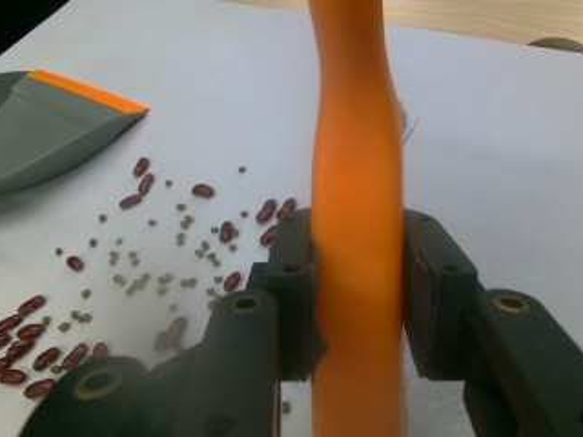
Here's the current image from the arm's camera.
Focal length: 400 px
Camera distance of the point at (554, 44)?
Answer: ~29.5 cm.
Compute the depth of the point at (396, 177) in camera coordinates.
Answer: ~8.9 cm.
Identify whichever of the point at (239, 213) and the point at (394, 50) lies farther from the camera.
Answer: The point at (394, 50).
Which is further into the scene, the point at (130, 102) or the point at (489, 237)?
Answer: The point at (130, 102).
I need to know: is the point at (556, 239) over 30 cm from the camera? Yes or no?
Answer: No.
